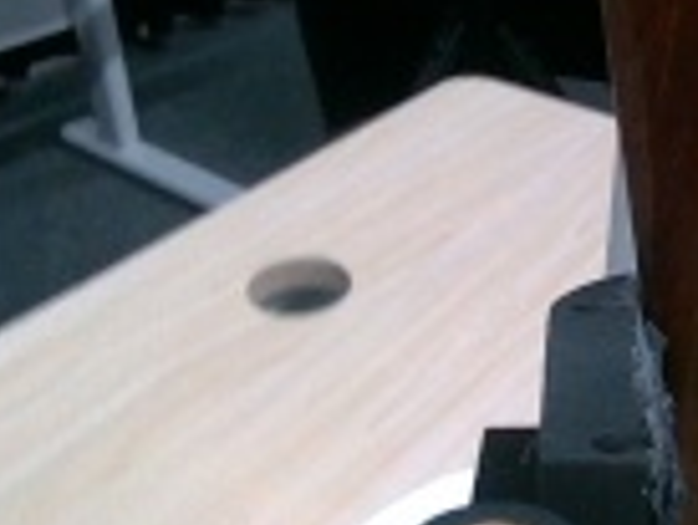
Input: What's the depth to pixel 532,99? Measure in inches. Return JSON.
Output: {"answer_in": 28.9}
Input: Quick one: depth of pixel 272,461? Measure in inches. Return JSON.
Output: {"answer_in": 18.6}
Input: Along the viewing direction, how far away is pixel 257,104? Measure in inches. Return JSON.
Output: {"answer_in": 89.2}
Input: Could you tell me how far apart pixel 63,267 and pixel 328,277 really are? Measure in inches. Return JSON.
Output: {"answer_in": 52.2}
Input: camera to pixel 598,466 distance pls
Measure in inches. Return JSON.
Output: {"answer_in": 2.9}
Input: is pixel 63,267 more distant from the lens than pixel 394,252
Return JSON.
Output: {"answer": true}
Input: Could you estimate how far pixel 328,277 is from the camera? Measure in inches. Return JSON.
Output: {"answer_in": 22.9}
